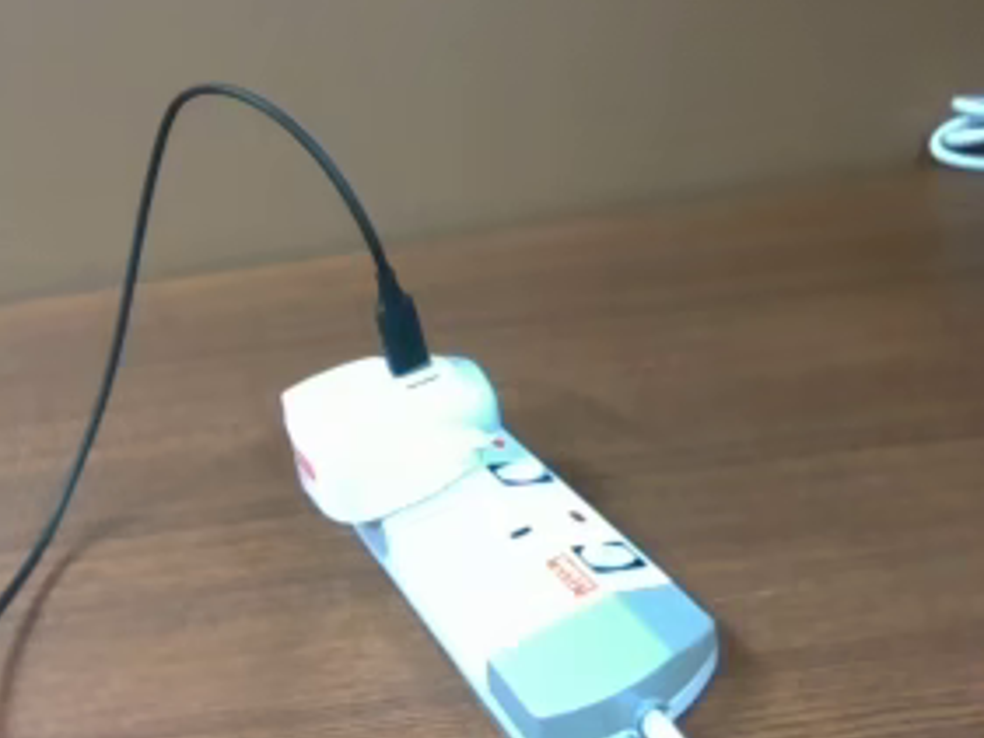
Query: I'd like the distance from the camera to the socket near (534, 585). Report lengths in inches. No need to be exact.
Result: roughly 13in
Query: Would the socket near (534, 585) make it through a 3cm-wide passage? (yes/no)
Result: no
